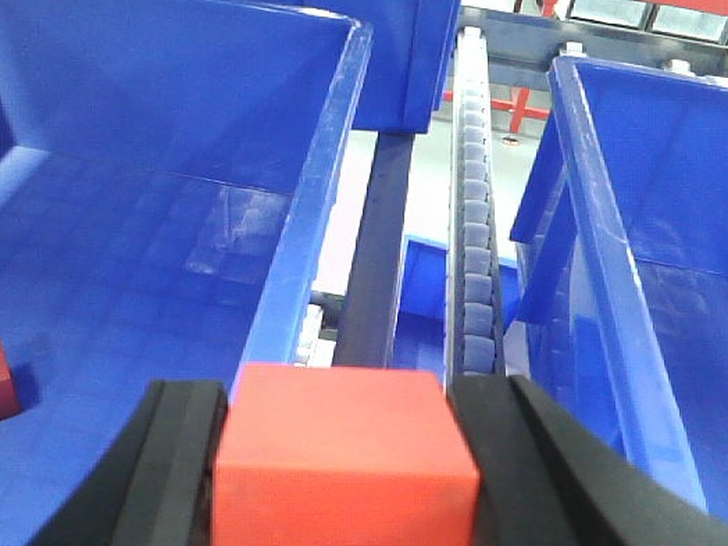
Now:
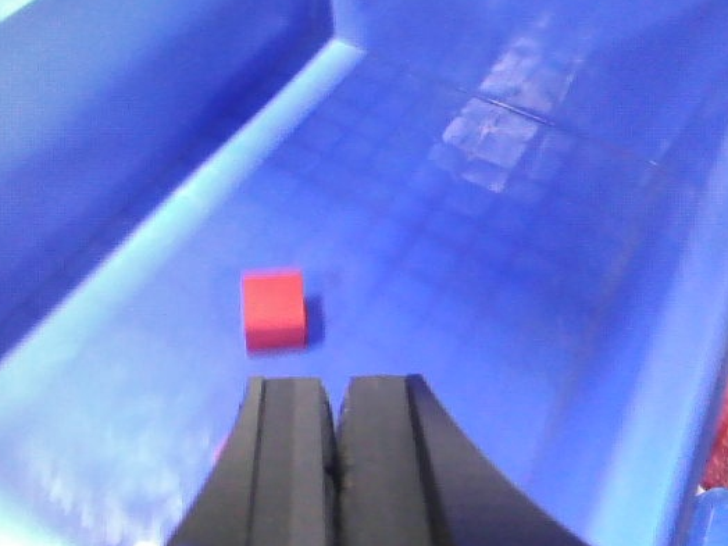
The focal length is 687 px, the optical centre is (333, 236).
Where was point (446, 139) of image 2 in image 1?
[138, 209]
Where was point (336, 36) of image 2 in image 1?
[18, 144]
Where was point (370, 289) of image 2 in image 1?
[80, 346]
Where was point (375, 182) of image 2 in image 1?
[74, 257]
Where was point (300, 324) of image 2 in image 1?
[8, 388]
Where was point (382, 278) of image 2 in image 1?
[91, 334]
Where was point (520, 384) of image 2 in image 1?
hidden
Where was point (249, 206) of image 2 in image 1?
out of view
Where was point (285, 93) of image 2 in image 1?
out of view
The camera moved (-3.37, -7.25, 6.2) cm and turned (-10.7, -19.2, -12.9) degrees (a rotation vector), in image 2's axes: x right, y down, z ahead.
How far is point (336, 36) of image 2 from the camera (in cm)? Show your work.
In image 1: (18, 144)
Lens distortion: small
Corrected for the turn = (18, 144) rotated by (10.7, 19.2, 12.9) degrees = (299, -19)
Disparity in y = -19 − 36 = -55 px
Pixels from centre = -19 − 236 = -255 px
Depth = (focal length × move down − pixels from centre × move ahead) ÷ disparity = (687 × (-7.25) − (-255) × 6.2) ÷ (-55) = (-4980.75 − (-1581)) ÷ (-55) = -3399.75 ÷ (-55) = 61.8 cm
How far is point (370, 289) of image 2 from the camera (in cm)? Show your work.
In image 1: (80, 346)
Lens distortion: small
Corrected for the turn = (80, 346) rotated by (10.7, 19.2, 12.9) degrees = (318, 184)
Disparity in y = 184 − 289 = -105 px
Pixels from centre = 184 − 236 = -52 px
Depth = (focal length × move down − pixels from centre × move ahead) ÷ disparity = (687 × (-7.25) − (-52) × 6.2) ÷ (-105) = (-4980.75 − (-322.4)) ÷ (-105) = -4658.35 ÷ (-105) = 44.4 cm
